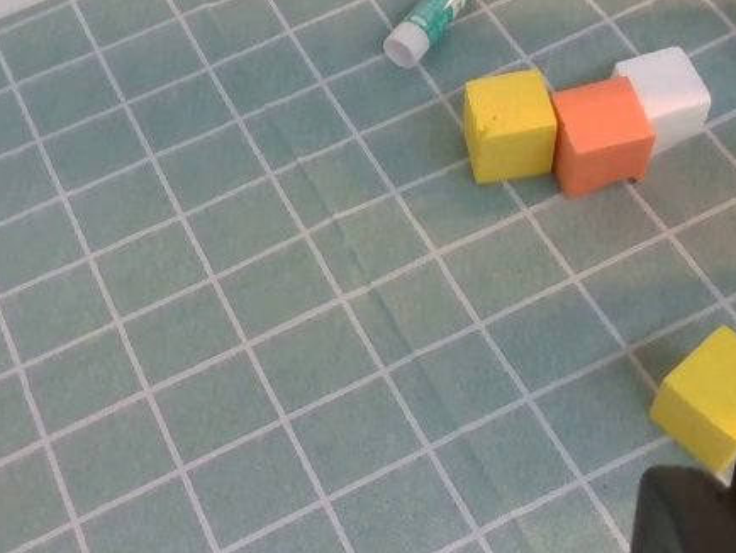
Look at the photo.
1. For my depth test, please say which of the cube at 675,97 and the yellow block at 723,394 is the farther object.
cube
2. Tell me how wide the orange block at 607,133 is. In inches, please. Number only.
1.5
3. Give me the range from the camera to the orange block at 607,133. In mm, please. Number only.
444
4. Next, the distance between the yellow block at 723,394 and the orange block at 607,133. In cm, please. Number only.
12.5
